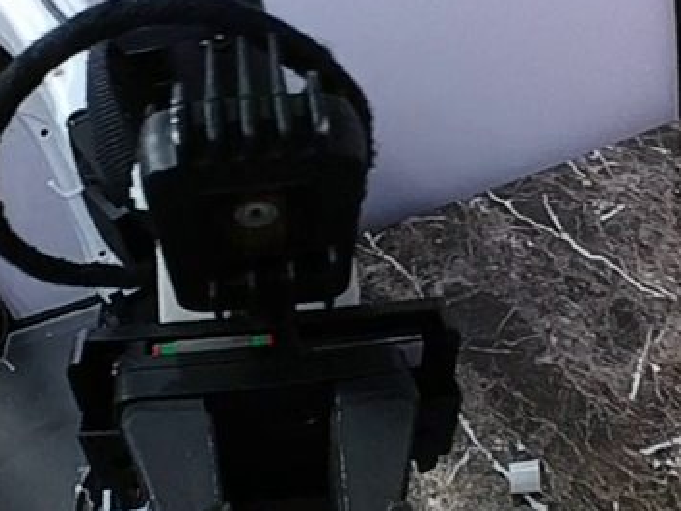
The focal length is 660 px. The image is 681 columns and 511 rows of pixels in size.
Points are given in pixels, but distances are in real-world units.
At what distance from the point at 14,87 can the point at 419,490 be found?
45.9cm

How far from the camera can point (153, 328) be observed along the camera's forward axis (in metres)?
0.164

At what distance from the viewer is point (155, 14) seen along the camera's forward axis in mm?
98

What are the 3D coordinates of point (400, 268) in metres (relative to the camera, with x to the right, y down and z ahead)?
(0.065, 0.015, 0.723)

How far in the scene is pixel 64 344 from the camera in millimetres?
740

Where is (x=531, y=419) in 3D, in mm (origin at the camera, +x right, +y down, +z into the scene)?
(156, 135, 518)

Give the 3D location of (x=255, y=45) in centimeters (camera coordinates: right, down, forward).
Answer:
(-1.4, -3.4, 10.4)

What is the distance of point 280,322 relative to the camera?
16.6cm

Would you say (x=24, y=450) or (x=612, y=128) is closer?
(x=24, y=450)

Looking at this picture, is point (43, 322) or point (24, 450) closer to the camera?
point (24, 450)

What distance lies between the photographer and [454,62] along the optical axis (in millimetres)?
763

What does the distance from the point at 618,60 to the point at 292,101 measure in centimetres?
85.9

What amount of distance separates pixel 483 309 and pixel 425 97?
28.1 centimetres

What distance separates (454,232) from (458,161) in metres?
0.124

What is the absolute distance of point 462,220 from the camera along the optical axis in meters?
0.769

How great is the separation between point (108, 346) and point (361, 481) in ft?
0.234

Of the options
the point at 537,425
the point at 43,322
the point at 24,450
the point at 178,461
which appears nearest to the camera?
the point at 178,461

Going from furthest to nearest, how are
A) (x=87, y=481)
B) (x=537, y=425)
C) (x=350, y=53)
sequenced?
(x=350, y=53) → (x=87, y=481) → (x=537, y=425)

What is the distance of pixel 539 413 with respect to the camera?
52.0 cm

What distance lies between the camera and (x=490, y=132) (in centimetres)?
82.7

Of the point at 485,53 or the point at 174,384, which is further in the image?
the point at 485,53

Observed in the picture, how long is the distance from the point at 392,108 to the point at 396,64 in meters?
0.055

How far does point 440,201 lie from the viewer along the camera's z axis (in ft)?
2.814
